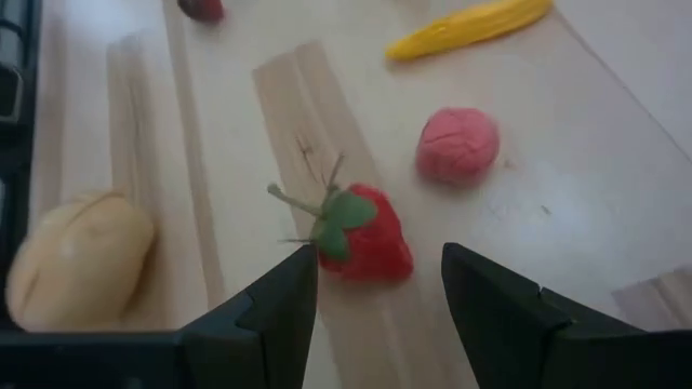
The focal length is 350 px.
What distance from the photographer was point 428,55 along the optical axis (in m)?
0.154

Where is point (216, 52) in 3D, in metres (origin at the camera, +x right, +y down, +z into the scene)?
(-0.072, -0.079, 0.192)

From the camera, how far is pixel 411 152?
0.140 meters

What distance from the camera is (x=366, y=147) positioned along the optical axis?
147 millimetres

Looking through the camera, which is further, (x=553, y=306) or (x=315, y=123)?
(x=315, y=123)

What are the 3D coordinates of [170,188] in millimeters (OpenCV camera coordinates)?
(-85, -4, 167)

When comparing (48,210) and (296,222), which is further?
(48,210)

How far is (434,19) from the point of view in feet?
0.524

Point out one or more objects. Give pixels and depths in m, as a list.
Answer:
- pink round toy fruit (460, 143): 0.115 m

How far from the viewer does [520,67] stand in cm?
14.0

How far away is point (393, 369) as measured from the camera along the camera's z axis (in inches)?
4.54

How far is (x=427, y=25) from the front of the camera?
146 millimetres

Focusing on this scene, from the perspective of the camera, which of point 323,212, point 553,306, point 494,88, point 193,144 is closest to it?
point 553,306

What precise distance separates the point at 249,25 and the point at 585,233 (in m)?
0.186

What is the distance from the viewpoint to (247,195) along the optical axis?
0.506 ft

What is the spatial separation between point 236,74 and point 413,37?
0.092 m

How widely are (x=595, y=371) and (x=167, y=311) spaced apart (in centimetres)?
14.8

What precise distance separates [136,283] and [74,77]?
0.504ft
